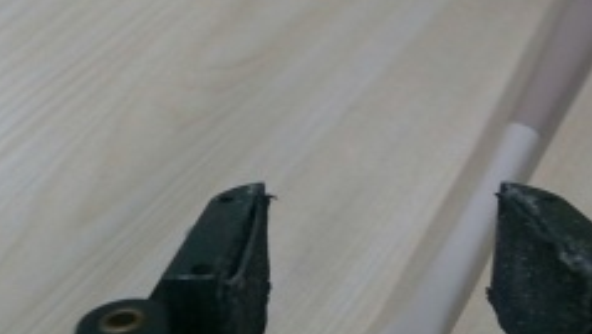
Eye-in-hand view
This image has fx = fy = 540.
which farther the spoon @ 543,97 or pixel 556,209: the spoon @ 543,97
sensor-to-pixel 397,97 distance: 24 cm
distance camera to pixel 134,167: 23 cm
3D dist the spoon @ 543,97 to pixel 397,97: 7 cm
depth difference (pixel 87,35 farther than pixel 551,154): 5 cm
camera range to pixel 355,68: 25 cm
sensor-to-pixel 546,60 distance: 25 cm
